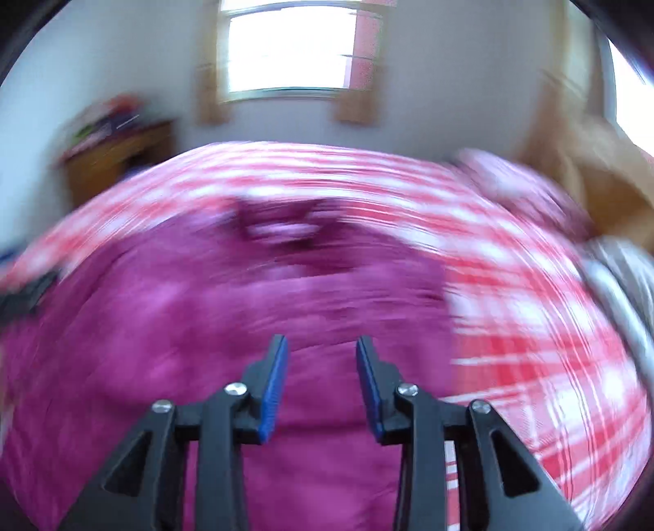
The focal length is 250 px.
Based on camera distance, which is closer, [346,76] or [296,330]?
[296,330]

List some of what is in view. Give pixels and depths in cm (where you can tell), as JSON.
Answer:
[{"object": "striped pillow", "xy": [621, 278]}, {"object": "jacket", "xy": [225, 306], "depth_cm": 23.8}]

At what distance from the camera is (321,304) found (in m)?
0.25

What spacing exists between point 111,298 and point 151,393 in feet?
0.44

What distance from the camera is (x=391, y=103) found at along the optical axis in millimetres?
1487

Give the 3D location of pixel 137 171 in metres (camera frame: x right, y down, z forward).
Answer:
(-1.543, -0.918, 1.557)

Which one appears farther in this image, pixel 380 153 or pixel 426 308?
pixel 380 153

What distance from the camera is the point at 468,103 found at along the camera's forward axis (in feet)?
4.30

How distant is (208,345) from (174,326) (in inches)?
1.63

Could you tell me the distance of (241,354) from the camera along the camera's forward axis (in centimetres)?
20.1

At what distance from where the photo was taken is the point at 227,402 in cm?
7.0

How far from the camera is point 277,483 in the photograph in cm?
12.5

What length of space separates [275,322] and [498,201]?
83.9 cm

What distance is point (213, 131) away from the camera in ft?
5.86

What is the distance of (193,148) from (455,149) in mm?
2299

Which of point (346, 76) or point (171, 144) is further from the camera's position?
point (171, 144)

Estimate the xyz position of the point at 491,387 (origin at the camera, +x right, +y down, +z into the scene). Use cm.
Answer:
(17.5, 11.0, 19.5)

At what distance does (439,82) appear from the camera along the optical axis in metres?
1.28
